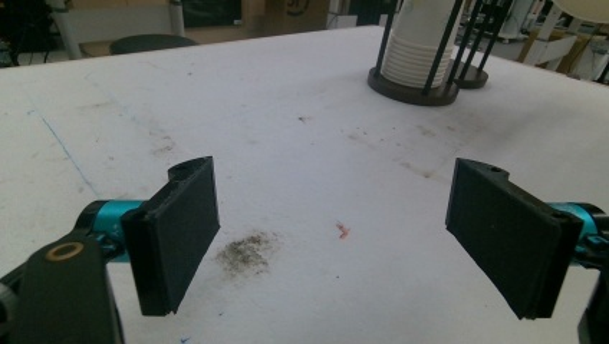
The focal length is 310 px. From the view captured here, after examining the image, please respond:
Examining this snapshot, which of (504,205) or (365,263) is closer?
(504,205)

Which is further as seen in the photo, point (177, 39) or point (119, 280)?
point (177, 39)

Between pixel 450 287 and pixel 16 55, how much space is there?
1714mm

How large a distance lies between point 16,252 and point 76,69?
261mm

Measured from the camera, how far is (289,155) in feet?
0.765

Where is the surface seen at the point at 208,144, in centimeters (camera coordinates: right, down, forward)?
(-7.0, -2.0, 23.4)

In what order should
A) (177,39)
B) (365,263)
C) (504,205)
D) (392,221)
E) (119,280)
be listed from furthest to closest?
(177,39)
(392,221)
(365,263)
(119,280)
(504,205)

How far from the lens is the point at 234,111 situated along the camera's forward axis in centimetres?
28.4

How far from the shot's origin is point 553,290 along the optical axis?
6.1 centimetres

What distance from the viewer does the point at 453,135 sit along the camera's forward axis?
0.950ft

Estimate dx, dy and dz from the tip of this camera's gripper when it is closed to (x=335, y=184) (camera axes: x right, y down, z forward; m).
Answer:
(0.011, 0.002, 0.098)

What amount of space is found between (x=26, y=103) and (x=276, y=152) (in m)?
0.216

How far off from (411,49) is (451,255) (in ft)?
0.792

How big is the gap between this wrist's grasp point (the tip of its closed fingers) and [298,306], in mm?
58

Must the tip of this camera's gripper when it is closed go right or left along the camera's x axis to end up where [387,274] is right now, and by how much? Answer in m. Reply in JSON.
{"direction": "right", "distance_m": 0.031}

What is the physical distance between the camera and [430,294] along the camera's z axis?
14.6 centimetres

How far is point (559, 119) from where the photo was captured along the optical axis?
0.354 meters

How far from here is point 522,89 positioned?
434 millimetres

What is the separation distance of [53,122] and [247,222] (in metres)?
0.186

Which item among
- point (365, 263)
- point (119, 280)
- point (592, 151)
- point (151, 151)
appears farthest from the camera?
point (592, 151)

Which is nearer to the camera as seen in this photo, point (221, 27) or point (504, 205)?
point (504, 205)

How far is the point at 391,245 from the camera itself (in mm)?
169

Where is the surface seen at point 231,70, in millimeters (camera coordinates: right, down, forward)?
(-85, -120, 372)

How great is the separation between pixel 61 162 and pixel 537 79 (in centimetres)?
61.5

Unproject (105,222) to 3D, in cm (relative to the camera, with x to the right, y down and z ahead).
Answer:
(-4.4, 1.2, 6.9)

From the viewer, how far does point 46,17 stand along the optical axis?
1.509m

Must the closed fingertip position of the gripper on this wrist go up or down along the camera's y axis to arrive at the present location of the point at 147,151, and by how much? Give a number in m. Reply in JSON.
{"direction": "up", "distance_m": 0.021}
